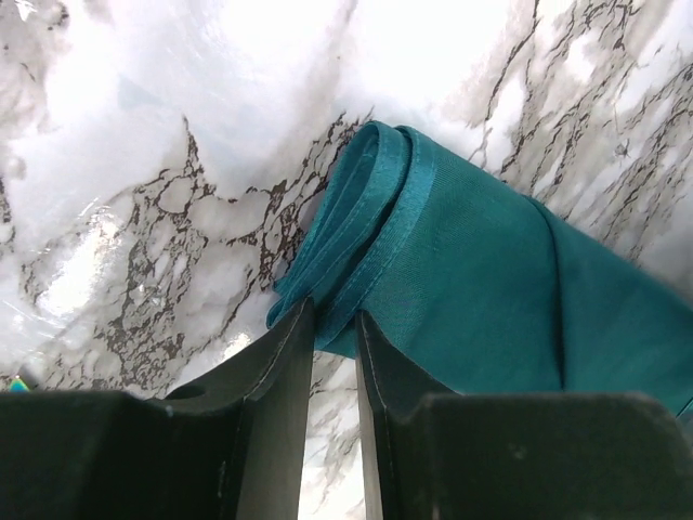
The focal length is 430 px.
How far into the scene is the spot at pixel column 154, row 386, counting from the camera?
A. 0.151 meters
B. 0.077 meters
A.
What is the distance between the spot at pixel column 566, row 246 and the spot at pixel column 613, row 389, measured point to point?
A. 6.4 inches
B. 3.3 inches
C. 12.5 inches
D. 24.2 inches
B.
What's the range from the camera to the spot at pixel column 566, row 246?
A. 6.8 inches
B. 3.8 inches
A.
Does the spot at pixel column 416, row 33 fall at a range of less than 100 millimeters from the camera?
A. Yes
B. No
B.
